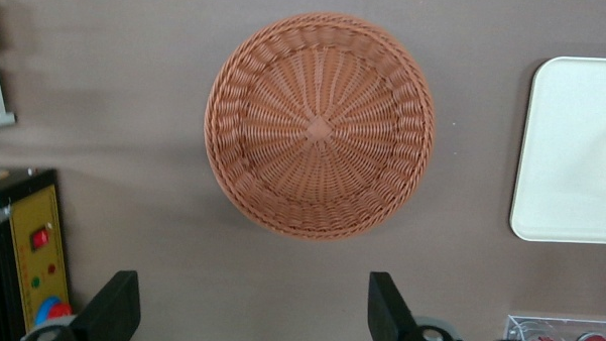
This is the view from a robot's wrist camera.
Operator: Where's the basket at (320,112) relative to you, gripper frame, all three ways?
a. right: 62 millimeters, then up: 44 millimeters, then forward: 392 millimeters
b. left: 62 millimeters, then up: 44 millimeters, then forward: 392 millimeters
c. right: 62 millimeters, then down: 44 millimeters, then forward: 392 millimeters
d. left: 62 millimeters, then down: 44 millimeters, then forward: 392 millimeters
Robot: a.
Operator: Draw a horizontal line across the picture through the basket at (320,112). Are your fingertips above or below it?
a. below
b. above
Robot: a.
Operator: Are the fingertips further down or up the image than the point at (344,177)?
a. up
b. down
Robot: b.
